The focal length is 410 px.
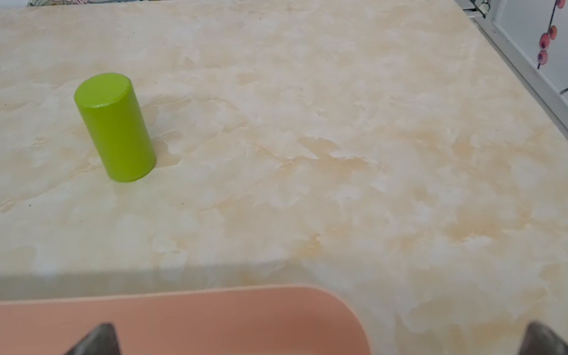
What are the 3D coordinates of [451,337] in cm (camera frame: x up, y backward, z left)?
(-6.8, -19.4, -7.9)

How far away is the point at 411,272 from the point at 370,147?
8.7cm

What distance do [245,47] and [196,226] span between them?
0.176 m

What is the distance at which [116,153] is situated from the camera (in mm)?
246

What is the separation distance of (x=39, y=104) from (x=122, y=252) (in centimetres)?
15.2

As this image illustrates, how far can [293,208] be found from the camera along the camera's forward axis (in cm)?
24.4

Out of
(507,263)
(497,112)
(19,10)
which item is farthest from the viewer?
(19,10)

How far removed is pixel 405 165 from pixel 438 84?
0.093 metres

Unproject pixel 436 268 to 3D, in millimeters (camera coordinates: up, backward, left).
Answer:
(-43, -215, -81)

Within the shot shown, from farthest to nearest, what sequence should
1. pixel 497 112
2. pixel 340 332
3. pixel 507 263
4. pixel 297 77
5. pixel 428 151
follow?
pixel 297 77 → pixel 497 112 → pixel 428 151 → pixel 507 263 → pixel 340 332

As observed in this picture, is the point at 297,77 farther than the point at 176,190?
Yes

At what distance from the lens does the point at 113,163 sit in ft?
0.826

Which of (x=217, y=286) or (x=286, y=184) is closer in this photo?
(x=217, y=286)

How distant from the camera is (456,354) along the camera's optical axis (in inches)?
7.44

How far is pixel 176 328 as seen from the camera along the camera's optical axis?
0.184m

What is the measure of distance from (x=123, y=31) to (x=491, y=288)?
354mm

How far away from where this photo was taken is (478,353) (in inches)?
7.42

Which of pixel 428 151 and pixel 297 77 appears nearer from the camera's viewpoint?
pixel 428 151

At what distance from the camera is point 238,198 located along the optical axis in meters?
0.251

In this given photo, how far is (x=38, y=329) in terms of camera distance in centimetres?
18.4

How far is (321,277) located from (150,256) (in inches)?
3.59

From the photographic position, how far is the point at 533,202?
0.780 ft

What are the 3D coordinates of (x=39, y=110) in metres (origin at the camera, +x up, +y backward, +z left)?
(0.047, -0.309, 0.177)
